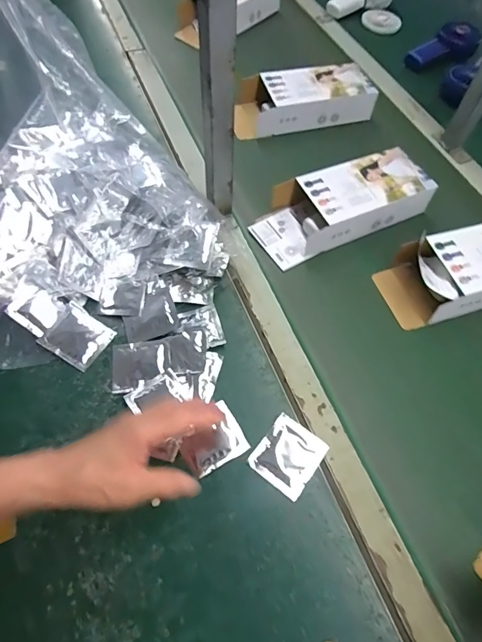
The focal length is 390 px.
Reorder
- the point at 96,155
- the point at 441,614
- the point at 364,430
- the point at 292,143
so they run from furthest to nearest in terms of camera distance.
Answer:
1. the point at 292,143
2. the point at 96,155
3. the point at 364,430
4. the point at 441,614

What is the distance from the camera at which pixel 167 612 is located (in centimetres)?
36.5

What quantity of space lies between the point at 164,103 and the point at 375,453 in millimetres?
715

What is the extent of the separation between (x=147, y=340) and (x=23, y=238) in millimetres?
202

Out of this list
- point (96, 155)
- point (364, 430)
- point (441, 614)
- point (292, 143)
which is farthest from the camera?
point (292, 143)

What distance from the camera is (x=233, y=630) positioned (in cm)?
35.9

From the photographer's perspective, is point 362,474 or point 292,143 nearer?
point 362,474

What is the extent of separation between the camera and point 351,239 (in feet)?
1.935

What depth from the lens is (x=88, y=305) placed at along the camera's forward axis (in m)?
0.520

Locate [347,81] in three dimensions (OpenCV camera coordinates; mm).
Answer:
(194, -436, 713)

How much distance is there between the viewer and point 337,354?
536 millimetres

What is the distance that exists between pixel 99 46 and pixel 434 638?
1.103 metres

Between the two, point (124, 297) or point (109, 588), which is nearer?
point (109, 588)

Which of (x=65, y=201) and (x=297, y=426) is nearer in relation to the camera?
(x=297, y=426)

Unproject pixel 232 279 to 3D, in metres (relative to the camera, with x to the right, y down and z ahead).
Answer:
(-0.012, -0.057, 0.541)

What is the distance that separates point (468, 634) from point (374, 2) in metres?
1.214

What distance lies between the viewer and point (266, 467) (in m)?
0.430

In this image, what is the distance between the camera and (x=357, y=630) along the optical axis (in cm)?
36.4

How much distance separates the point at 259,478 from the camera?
0.426m

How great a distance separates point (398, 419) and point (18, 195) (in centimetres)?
57.9

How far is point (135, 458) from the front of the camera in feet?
1.097

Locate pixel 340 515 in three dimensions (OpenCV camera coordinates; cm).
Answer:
(10.6, 20.6, 41.4)

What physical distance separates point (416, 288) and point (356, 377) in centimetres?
16.0
